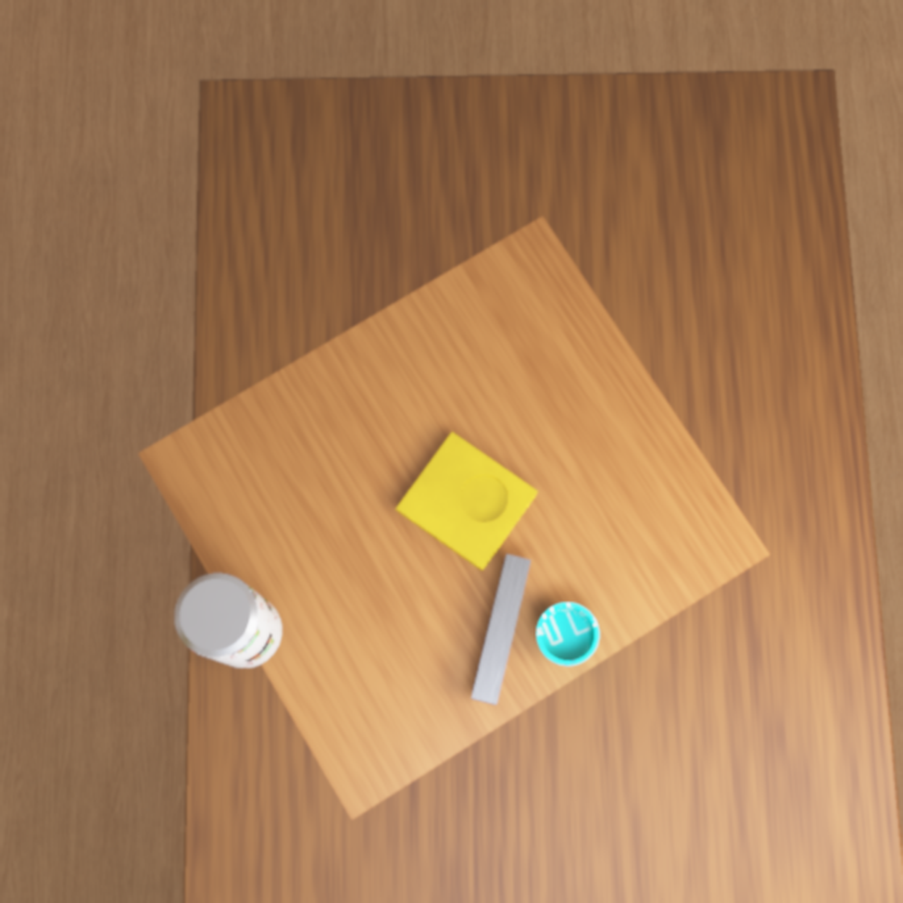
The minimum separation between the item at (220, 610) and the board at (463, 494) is 4 inches.
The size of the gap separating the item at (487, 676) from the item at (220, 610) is 6 inches.
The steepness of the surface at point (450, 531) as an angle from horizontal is 1 degree.
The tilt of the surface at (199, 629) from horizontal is 0 degrees.
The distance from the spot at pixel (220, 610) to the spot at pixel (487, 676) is 8 inches.
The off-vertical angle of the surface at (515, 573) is 90 degrees.
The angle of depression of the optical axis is 78 degrees.
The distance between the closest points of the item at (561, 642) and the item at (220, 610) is 7 inches.
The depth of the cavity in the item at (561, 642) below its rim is 1 inch.
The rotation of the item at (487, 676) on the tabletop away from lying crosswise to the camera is 76 degrees.
